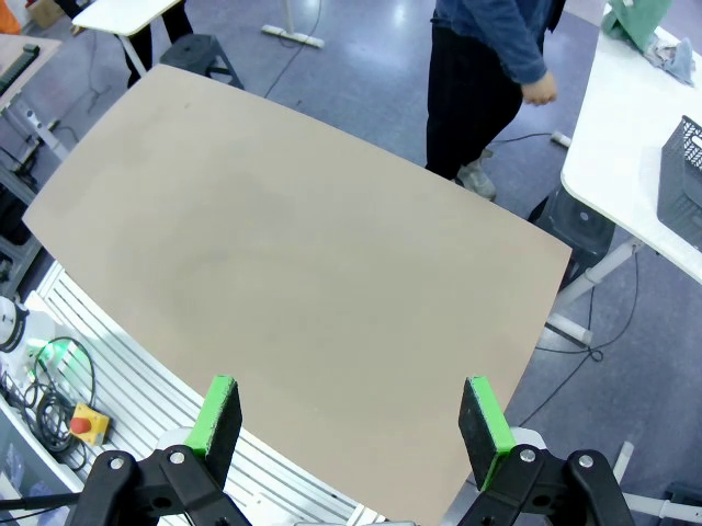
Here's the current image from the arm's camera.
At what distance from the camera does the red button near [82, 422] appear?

Looks like 65.5 centimeters.

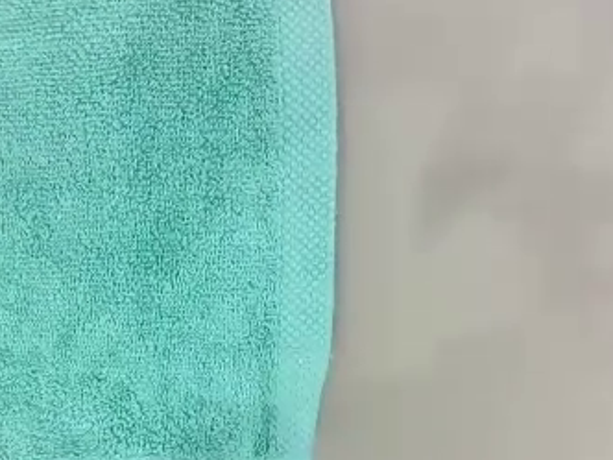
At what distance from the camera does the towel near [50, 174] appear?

Looks like 18.9 centimeters.

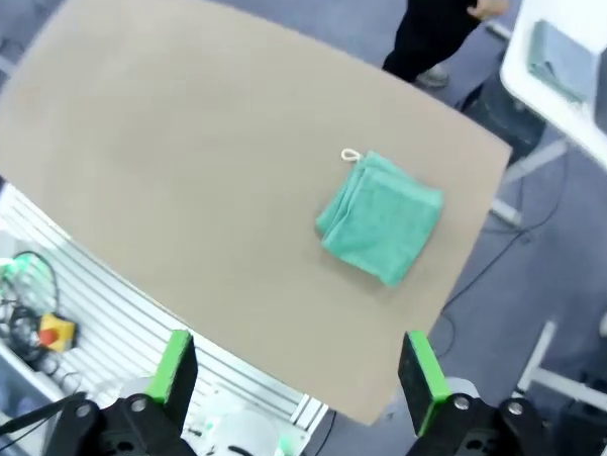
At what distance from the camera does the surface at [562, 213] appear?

Looks like 151.0 centimeters.

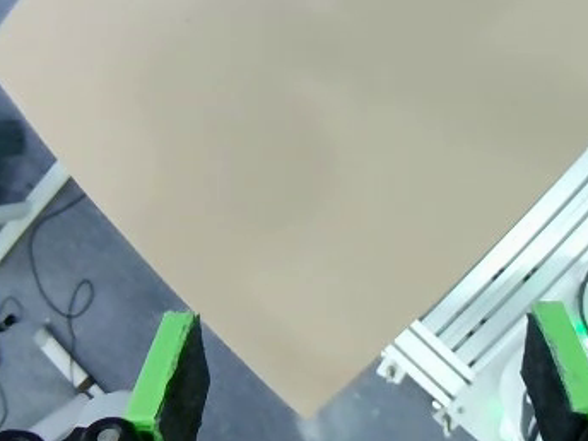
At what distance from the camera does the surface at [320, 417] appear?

Looks like 163.5 centimeters.

